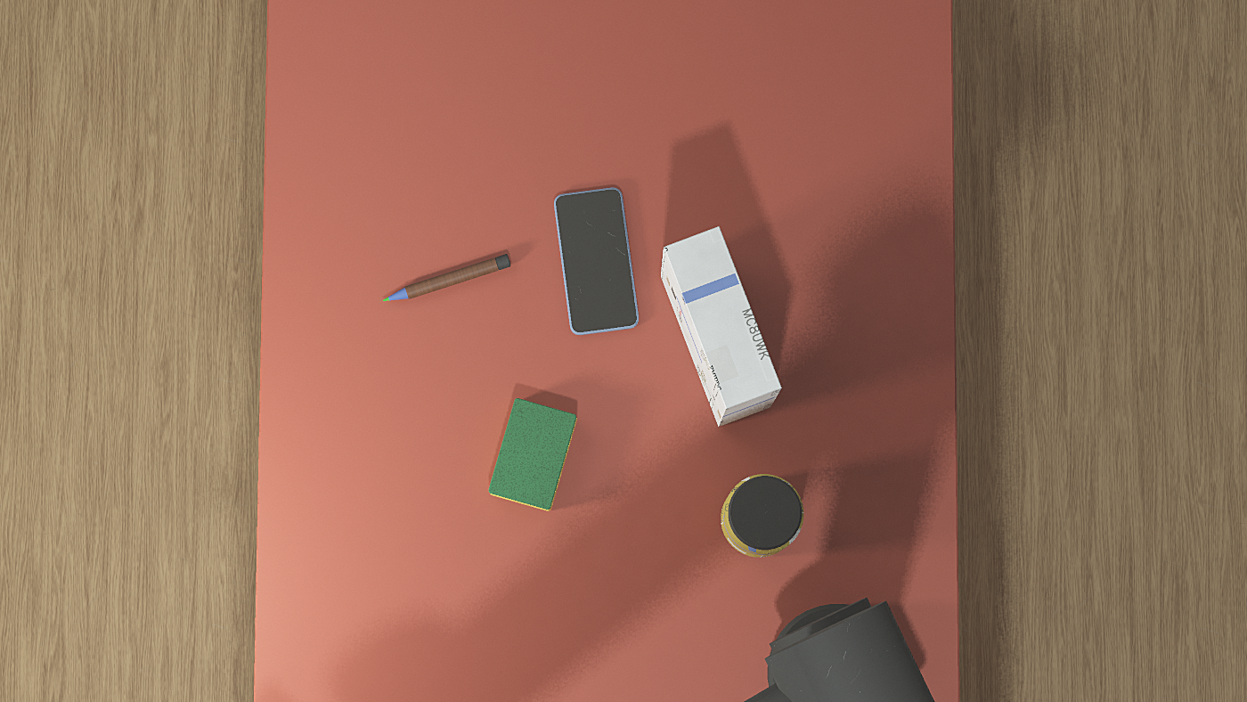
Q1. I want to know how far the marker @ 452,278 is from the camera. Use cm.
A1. 272

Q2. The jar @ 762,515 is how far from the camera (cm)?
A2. 259

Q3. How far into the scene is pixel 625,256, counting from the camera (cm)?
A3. 273

